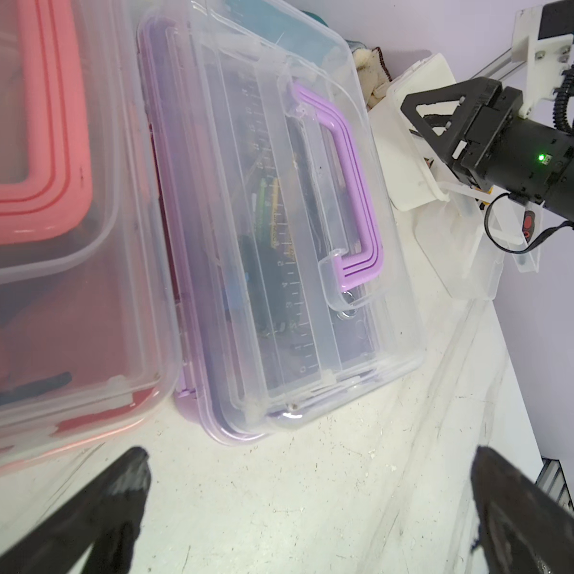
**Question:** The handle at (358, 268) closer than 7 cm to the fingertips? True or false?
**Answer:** false

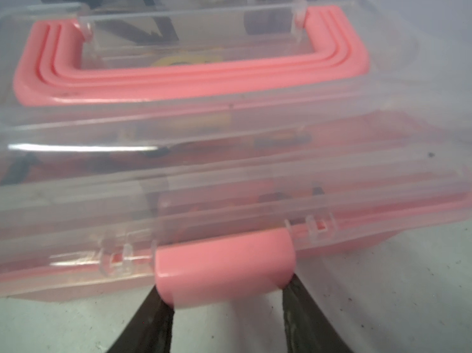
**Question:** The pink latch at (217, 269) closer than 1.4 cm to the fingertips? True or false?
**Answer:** false

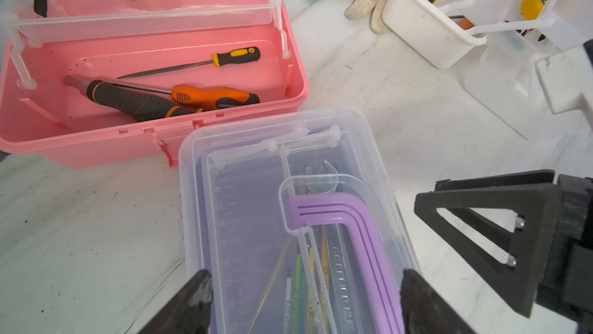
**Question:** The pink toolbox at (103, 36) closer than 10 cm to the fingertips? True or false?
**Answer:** false

